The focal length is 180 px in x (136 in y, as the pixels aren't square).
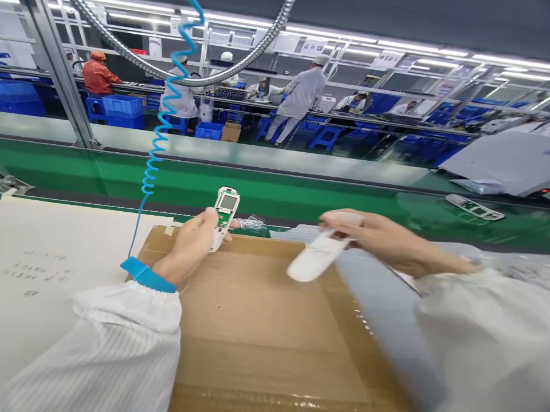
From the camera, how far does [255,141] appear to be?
13.749 ft

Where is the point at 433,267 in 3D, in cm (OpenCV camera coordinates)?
(15.6, 8.7, 27.2)

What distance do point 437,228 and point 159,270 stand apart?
1.580 metres

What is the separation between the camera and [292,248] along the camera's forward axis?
406mm

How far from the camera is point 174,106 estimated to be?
2.434 m

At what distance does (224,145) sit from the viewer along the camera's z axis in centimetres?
299.7

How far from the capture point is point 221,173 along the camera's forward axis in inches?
26.16

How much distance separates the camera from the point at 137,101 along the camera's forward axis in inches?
83.99

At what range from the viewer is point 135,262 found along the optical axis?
176 mm

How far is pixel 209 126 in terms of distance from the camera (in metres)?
2.683

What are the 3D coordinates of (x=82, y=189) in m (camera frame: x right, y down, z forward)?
(-0.926, -0.108, 0.614)

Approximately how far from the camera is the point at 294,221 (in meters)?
0.482

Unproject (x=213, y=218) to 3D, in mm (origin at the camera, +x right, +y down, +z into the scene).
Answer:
(-91, 26, 263)
